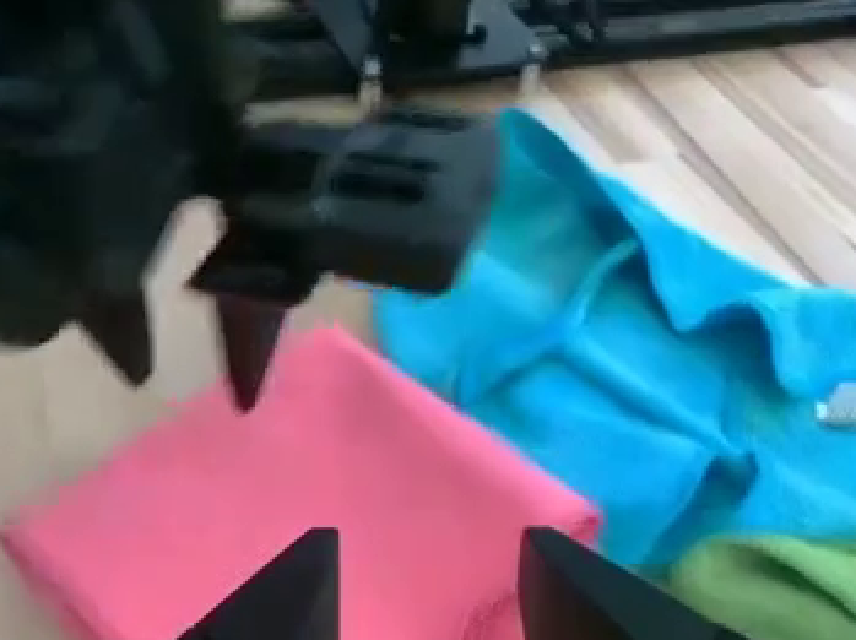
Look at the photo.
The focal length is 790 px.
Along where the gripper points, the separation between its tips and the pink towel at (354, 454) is 15.8cm.
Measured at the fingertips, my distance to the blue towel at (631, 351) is 26.4cm.
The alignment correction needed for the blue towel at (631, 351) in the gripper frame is 10.5cm to the right and 3.7cm down.
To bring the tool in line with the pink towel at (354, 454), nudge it left.
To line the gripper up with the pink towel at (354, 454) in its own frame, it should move 1.5cm to the left and 5.2cm down.
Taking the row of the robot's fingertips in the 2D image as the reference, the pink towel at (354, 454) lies above it.
